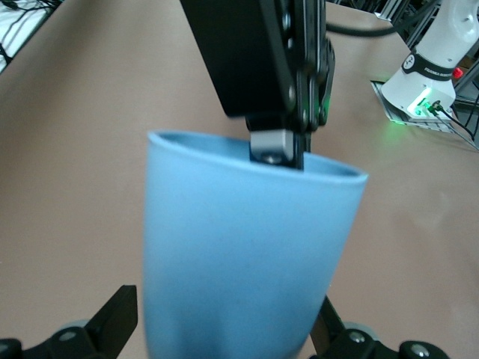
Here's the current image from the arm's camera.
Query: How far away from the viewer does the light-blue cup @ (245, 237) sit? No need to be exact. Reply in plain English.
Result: The depth of the light-blue cup @ (245, 237) is 0.10 m.
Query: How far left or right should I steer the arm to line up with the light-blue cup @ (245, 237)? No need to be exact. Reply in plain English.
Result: The lateral shift required before the jaws line up with the light-blue cup @ (245, 237) is 0.01 m right.
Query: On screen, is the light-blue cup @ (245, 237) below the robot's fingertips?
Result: No.
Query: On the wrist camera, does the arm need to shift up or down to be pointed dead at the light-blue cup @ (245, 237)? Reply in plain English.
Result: To line up on the light-blue cup @ (245, 237), the camera view shows the gripper should go up.
